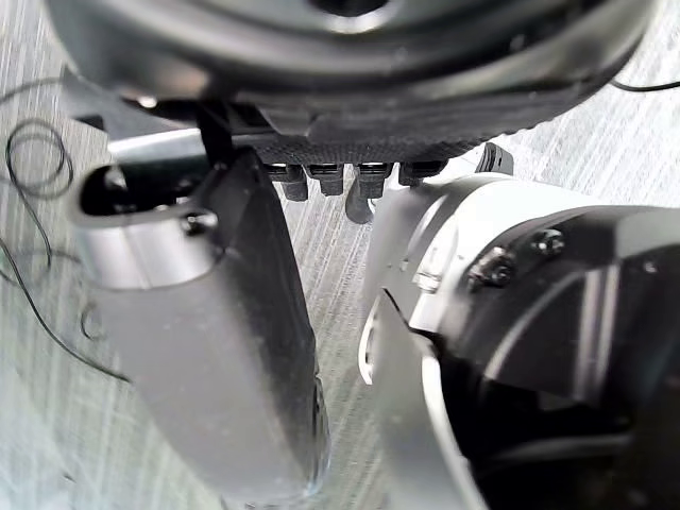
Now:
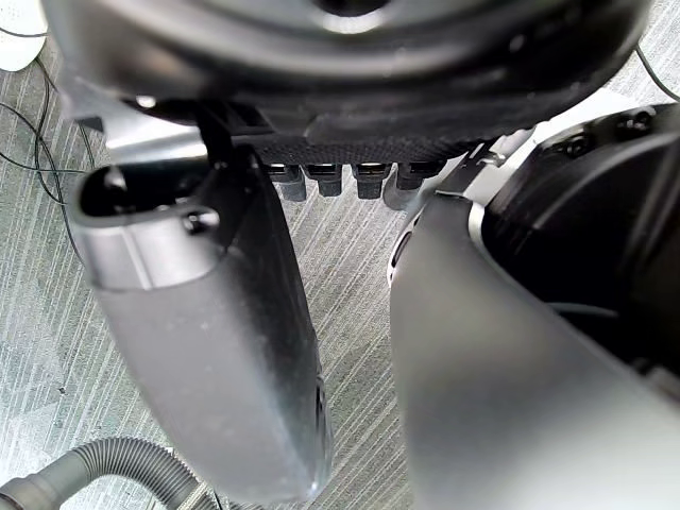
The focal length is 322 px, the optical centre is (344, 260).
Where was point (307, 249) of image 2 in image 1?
hidden
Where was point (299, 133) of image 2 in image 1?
on the gripper
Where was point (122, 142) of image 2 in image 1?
on the gripper
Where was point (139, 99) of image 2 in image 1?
on the gripper
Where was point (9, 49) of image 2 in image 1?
out of view
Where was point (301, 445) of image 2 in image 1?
on the gripper
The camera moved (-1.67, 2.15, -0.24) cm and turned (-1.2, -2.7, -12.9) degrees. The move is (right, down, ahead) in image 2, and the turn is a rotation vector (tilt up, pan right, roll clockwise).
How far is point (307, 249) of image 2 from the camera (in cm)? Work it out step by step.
In image 1: hidden, so can't triangulate
Depth by eye ~ 69.2 cm
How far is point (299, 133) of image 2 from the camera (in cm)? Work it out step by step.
In image 1: it moves with the camera, so can't triangulate
Depth by eye ~ 5.7 cm
